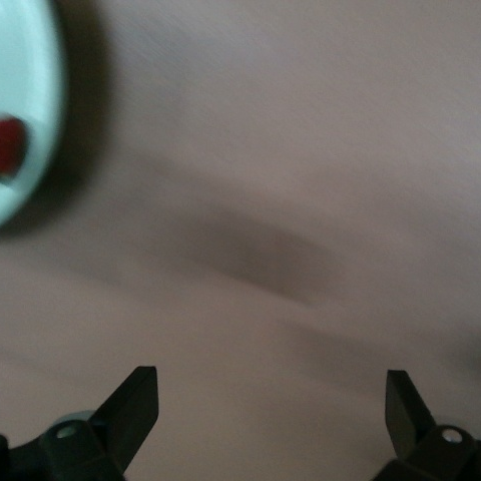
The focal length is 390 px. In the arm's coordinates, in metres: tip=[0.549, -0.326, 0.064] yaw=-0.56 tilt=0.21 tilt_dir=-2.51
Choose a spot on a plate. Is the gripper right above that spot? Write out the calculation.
Plate: at (14, 79)
Where the gripper would land: (288, 316)
Offset right in the picture ≈ -0.136 m
Offset up in the picture ≈ 0.133 m
Picture right, in the arm's axes = (cos(yaw), sin(yaw)) = (cos(-0.56), sin(-0.56)) = (0.847, -0.531)
Picture up, in the arm's axes = (-sin(yaw), cos(yaw)) = (0.531, 0.847)
Move = offset right × picture right + offset up × picture up = -0.136 × (0.847, -0.531) + 0.133 × (0.531, 0.847) = (-0.045, 0.185) m
New position = tip + move = (0.549, -0.326) + (-0.045, 0.185) = (0.504, -0.141) m
Distance to move = √((-0.045)² + 0.185²) = 0.190 m
Lined up (within 0.02 m)? 0.190 ≥ 0.02, so no
